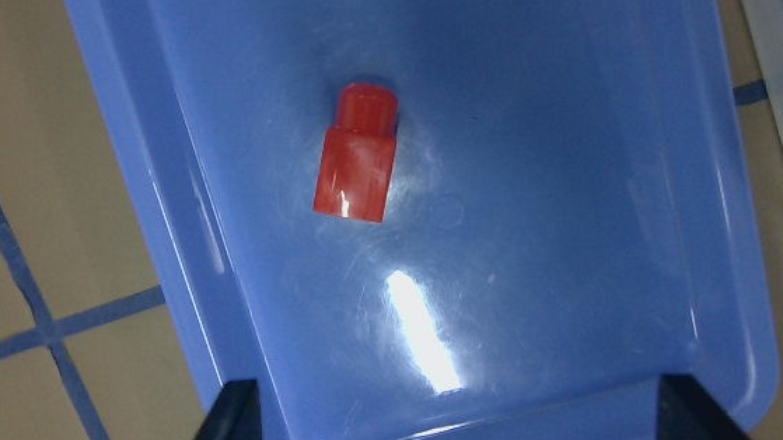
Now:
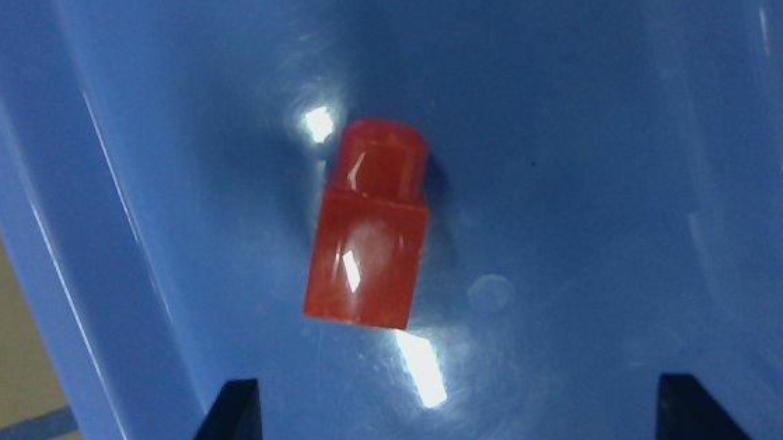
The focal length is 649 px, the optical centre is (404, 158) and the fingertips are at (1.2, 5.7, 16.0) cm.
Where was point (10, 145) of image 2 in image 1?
[128, 104]
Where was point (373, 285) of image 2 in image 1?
[358, 192]
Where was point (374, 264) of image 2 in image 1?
[359, 177]
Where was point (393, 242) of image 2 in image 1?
[372, 164]
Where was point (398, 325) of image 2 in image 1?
[376, 220]
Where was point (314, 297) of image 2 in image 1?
[320, 199]
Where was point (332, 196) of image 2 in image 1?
[332, 132]
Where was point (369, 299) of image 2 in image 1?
[356, 201]
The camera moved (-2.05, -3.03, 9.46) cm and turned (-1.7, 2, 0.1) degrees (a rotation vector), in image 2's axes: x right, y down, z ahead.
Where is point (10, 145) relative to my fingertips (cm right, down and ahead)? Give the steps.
Same point in image 1: (128, 104)
Lens distortion: small
With the camera's turn undone = (128, 104) rotated by (1.7, -2, -0.1) degrees = (100, 84)
Disparity in x = 100 − 10 = 90 px
Pixels from centre = 100 − 404 = -304 px
Depth = (focal length × move right − pixels from centre × move ahead) ÷ disparity = (649 × (-2.05) − (-304) × 9.46) ÷ 90 = (-1330.45 − (-2875.84)) ÷ 90 = 1545.39 ÷ 90 = 17.2 cm
Right of the camera = (x − centre x) × depth ÷ focal length = (10 − 404) × 17.2 ÷ 649 = -10.4 cm
Down from the camera = (y − centre y) × depth ÷ focal length = (145 − 158) × 17.2 ÷ 649 = -0.3 cm
From the fingertips = (right, down, depth) − fingertips = (-10.4, -0.3, 17.2) − (1.2, 5.7, 16.0) = (-11.6, -6.0, 1.2) cm
Between the fingers? no
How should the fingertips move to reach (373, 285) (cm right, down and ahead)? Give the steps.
Same point in image 1: (358, 192)
Lens distortion: small
With the camera's turn undone = (358, 192) rotated by (1.7, -2, -0.1) degrees = (335, 173)
Disparity in y = 173 − 285 = -112 px
Pixels from centre = 173 − 158 = 15 px
Depth = (focal length × move down − pixels from centre × move ahead) ÷ disparity = (649 × (-3.03) − 15 × 9.46) ÷ (-112) = (-1966.47 − 141.9) ÷ (-112) = -2108.37 ÷ (-112) = 18.8 cm
Right of the camera = (x − centre x) × depth ÷ focal length = (373 − 404) × 18.8 ÷ 649 = -0.9 cm
Down from the camera = (y − centre y) × depth ÷ focal length = (285 − 158) × 18.8 ÷ 649 = 3.7 cm
From the fingertips = (right, down, depth) − fingertips = (-0.9, 3.7, 18.8) − (1.2, 5.7, 16.0) = (-2.1, -2.0, 2.8) cm
Between the fingers? no
